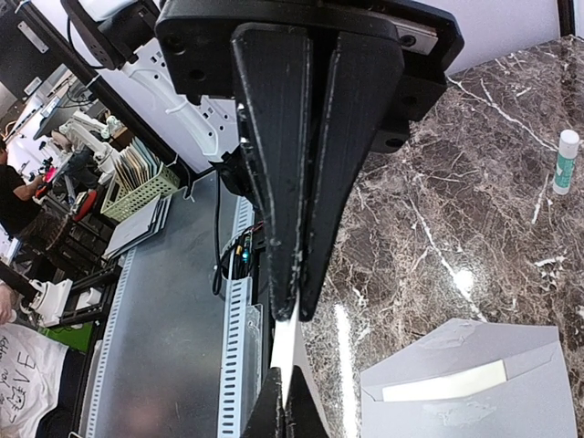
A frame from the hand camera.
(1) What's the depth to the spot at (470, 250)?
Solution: 324 mm
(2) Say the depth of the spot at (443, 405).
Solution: 243 mm
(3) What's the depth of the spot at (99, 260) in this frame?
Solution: 2210 mm
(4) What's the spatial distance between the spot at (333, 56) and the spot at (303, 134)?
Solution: 24 mm
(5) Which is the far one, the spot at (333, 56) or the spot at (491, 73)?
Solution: the spot at (491, 73)
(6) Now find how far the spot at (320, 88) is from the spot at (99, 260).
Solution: 2623 mm
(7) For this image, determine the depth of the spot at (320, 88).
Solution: 81 mm
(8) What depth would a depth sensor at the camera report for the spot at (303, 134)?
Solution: 73 mm
